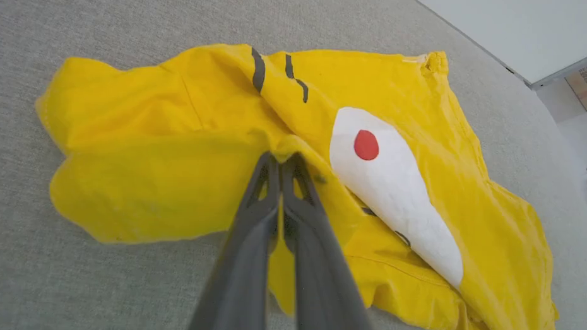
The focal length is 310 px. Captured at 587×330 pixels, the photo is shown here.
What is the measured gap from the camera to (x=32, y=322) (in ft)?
0.393

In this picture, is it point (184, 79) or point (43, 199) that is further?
point (184, 79)

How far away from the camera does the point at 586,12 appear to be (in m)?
1.143

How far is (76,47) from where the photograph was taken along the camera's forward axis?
14.9cm

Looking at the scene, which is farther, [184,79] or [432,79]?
[432,79]

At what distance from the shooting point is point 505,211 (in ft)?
0.953

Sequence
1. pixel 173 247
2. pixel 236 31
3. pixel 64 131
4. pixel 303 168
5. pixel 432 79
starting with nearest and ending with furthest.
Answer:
1. pixel 303 168
2. pixel 64 131
3. pixel 173 247
4. pixel 236 31
5. pixel 432 79

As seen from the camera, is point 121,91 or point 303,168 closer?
point 303,168

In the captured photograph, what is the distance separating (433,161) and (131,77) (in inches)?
8.99

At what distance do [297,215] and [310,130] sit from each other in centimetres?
12.1

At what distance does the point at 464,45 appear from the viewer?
455 millimetres

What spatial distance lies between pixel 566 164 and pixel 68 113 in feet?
2.187

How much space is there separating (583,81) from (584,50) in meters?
1.136

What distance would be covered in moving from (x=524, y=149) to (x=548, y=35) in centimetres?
120.5

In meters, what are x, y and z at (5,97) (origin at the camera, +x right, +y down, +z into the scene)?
(-0.134, -0.031, 0.128)

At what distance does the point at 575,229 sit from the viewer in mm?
450

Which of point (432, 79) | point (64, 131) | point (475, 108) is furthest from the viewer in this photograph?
point (475, 108)

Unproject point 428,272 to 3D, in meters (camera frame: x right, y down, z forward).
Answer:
(0.091, 0.072, 0.221)

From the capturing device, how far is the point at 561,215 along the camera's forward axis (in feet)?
1.424

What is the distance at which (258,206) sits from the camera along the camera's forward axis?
0.276 feet

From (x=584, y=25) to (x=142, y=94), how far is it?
1677mm

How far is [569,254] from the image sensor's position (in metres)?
0.415

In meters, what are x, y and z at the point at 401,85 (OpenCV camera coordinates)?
(0.101, -0.075, 0.290)
